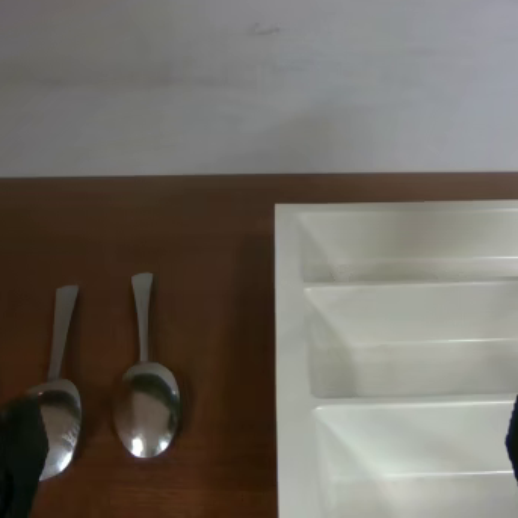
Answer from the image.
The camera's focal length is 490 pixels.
What forward distance along the gripper's axis separates the fingertips from the spoon at (147, 414) in cm? No need to be exact. approx. 15cm
How far apart sideways are the gripper tips and the spoon at (147, 414), and in what direction in cm? No need to be exact. 8cm left
